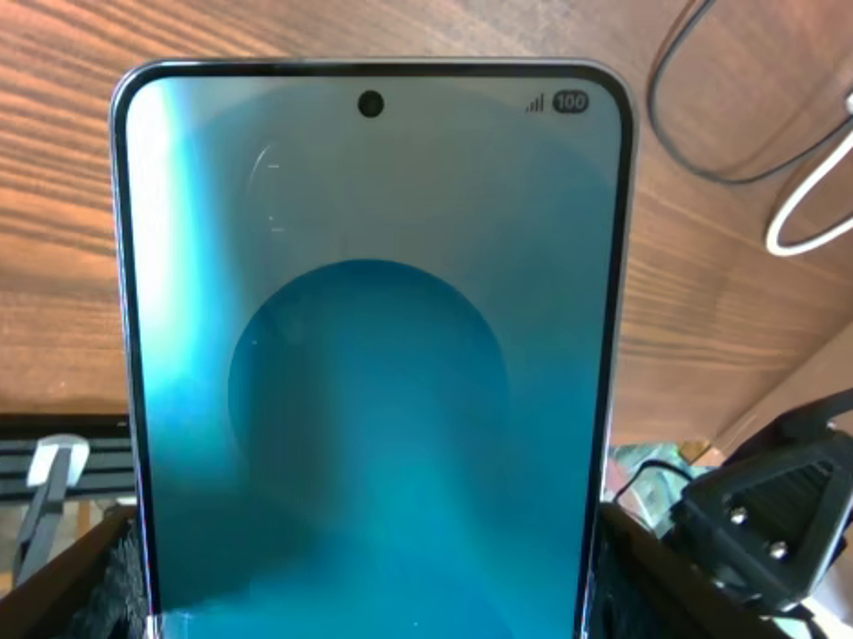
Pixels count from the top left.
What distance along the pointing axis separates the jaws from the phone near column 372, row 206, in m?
0.010 meters
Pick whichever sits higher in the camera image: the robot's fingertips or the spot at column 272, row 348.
the spot at column 272, row 348
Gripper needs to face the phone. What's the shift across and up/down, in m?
right: 0.002 meters; up: 0.051 meters
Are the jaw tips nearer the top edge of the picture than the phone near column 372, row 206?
no
